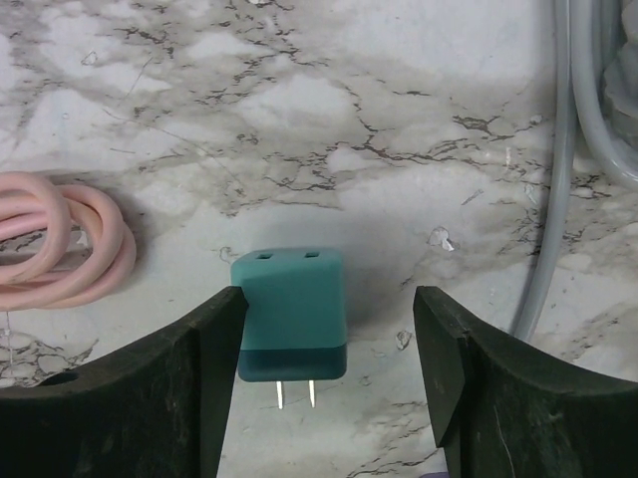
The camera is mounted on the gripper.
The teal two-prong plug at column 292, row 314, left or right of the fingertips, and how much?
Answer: Probably 1.4cm left.
